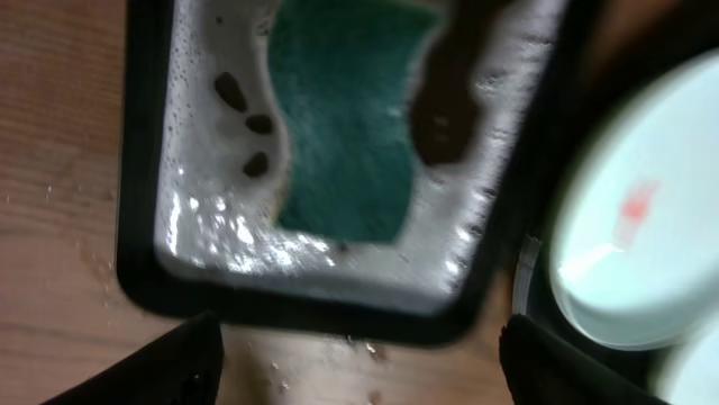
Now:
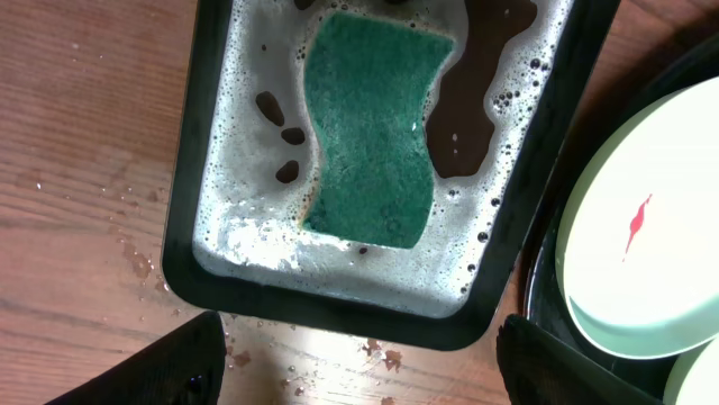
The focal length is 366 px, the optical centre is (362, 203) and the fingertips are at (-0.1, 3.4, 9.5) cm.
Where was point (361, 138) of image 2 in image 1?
[335, 128]
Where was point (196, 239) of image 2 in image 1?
[157, 240]
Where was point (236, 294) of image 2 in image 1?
[207, 298]
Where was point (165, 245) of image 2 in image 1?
[120, 251]
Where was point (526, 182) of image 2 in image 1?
[523, 171]
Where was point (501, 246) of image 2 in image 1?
[495, 240]
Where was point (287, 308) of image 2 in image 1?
[263, 311]
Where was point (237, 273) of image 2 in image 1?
[207, 276]
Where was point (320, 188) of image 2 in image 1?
[292, 183]
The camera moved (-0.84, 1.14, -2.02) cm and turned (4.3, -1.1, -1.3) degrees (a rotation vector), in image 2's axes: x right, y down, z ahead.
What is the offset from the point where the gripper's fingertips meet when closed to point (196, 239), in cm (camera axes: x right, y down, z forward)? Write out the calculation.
Match in image 1: (157, 240)
Lens distortion: small
Without the rotation = (157, 240) rotated by (-4.3, 1.1, 1.3) degrees = (163, 263)
Parallax in x = 163 - 196 = -33 px
Pixels from centre = 163 - 362 = -199 px
Depth = (focal length * move right - pixels from centre * move ahead) / parallax = (366 * (-0.84) - (-199) * (-2.02)) / (-33) = (-307.44 - 401.98) / (-33) = -709.42 / (-33) = 21.5 cm
Right of the camera = (x - centre x) * depth / focal length = (196 - 362) * 21.5 / 366 = -9.8 cm
Down from the camera = (y - centre y) * depth / focal length = (239 - 203) * 21.5 / 366 = 2.1 cm
Offset = (right, down, depth) - fingertips = (-9.8, 2.1, 21.5) - (-0.1, 3.4, 9.5) = (-9.7, -1.3, 12.0) cm
Is that point where the fingertips would close? no
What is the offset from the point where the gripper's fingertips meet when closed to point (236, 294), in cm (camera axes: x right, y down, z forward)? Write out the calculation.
Match in image 1: (207, 298)
Lens distortion: small
Without the rotation = (207, 298) rotated by (-4.3, 1.1, 1.3) degrees = (209, 324)
Parallax in y = 324 - 294 = 30 px
Pixels from centre = 324 - 203 = 121 px
Depth = (focal length * move down - pixels from centre * move ahead) / parallax = (366 * 1.14 - 121 * (-2.02)) / 30 = (417.24 - (-244.42)) / 30 = 661.66 / 30 = 22.1 cm
Right of the camera = (x - centre x) * depth / focal length = (236 - 362) * 22.1 / 366 = -7.6 cm
Down from the camera = (y - centre y) * depth / focal length = (294 - 203) * 22.1 / 366 = 5.5 cm
Offset = (right, down, depth) - fingertips = (-7.6, 5.5, 22.1) - (-0.1, 3.4, 9.5) = (-7.5, 2.1, 12.6) cm
Is that point where the fingertips would close? no
